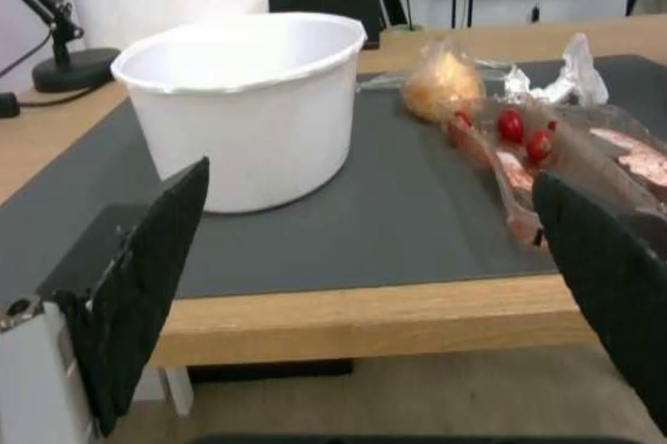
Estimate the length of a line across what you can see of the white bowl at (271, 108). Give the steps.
Real span ≈ 17.9 cm
Edges: (142, 131), (354, 94)
Span in the image = √((354 - 142)² + (131 - 94)²) = 215 px
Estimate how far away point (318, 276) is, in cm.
27.9
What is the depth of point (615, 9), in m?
2.855
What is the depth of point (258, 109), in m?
0.295
